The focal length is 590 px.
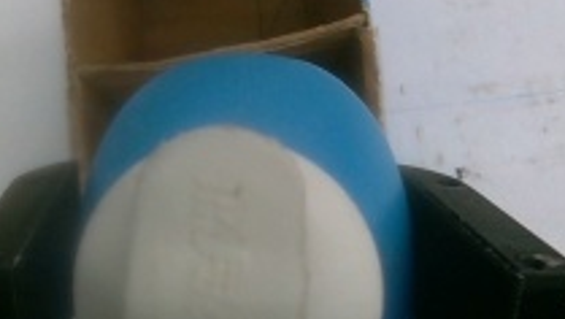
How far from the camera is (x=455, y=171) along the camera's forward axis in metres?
0.352

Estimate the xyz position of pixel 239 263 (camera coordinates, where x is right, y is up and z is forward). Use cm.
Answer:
(-0.5, -1.2, 6.8)

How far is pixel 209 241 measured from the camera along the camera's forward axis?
68 millimetres

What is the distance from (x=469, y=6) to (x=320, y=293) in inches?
12.94

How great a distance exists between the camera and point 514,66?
362 mm

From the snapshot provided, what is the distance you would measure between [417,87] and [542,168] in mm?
80

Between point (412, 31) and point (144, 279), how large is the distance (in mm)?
320

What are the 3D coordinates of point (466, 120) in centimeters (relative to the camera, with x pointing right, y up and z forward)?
(10.1, 2.2, 35.6)

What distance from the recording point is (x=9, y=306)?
0.223 feet

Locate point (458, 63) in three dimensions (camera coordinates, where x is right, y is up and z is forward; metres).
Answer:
(0.097, 0.054, 0.360)

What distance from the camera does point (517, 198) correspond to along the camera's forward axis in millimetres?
352

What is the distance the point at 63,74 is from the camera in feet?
1.162

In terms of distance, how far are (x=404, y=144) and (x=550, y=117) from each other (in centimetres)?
8.0

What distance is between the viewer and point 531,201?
352 millimetres

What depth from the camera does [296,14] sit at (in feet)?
1.165

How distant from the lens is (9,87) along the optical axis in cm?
35.2

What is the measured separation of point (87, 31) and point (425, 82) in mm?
213
